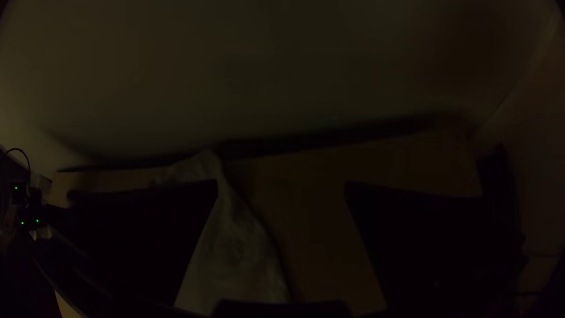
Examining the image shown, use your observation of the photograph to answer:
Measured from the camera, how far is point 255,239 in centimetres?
22.0

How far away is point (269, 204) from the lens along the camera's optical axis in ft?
0.790

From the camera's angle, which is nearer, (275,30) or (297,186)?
(275,30)

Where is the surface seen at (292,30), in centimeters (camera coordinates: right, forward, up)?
(1.0, 15.6, 8.8)

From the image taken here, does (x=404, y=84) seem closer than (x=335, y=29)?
No

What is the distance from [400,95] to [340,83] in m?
0.101

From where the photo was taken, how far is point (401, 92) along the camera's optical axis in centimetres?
23.7

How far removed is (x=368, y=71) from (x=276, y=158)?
159 millimetres

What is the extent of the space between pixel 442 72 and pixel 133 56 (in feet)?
1.203

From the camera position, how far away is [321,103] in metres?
0.250

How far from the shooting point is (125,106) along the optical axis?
0.210m

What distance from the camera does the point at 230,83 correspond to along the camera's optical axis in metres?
0.207

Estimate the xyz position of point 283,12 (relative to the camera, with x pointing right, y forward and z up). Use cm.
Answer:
(0.2, 14.0, 9.7)

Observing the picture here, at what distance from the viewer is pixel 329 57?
185mm

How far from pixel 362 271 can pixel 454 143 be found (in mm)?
231

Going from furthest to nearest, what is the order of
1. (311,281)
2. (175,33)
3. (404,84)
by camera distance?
(404,84)
(311,281)
(175,33)

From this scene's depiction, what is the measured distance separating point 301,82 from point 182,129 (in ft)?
0.607

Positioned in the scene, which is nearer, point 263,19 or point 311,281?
point 263,19

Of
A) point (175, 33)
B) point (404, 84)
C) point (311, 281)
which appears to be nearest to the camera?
point (175, 33)

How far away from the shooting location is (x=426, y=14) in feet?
0.429

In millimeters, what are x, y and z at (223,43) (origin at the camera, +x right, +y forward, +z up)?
(-51, 161, 80)

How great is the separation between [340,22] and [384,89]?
0.398ft

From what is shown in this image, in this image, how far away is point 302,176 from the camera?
0.822 ft
